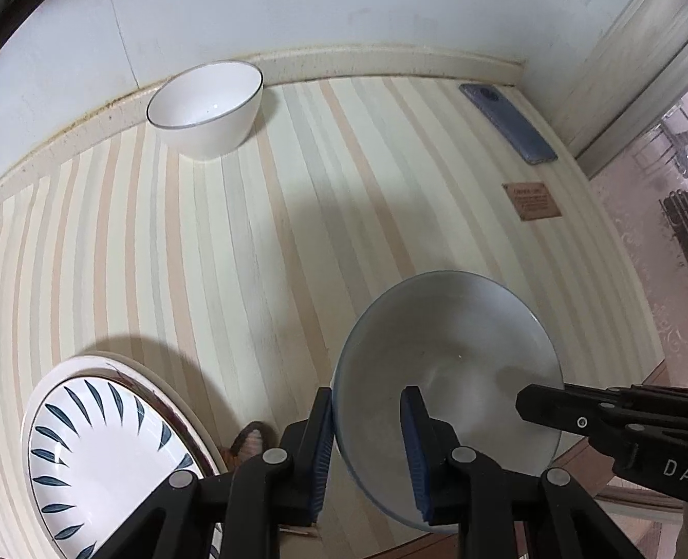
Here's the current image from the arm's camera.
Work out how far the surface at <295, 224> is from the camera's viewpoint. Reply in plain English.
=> Somewhere near 248mm.
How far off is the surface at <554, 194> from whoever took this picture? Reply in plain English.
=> About 306mm from the camera.
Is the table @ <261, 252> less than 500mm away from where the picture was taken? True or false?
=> True
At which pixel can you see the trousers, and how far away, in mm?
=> This photo doesn't show any trousers.
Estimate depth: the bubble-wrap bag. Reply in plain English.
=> I don't see any bubble-wrap bag in this image.
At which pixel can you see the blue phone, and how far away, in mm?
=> <508, 124>, 324mm
